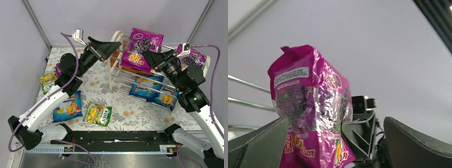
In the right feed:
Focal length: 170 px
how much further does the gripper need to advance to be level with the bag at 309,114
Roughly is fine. 20 millimetres
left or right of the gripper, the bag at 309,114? left
